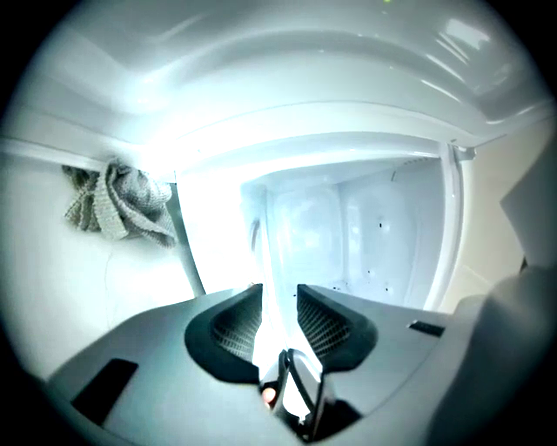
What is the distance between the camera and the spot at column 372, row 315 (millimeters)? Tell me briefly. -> I'd say 46 millimetres.
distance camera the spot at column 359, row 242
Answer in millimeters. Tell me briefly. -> Its depth is about 249 millimetres.
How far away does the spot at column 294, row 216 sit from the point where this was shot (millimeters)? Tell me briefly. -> 293 millimetres.
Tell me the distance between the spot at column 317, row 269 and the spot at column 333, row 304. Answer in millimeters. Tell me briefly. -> Straight line: 269 millimetres.
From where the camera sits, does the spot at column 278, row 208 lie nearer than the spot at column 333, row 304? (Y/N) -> N.
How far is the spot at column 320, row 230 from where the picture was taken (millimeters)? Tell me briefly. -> Around 298 millimetres.
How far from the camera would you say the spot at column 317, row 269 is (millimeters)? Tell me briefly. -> Roughly 312 millimetres.
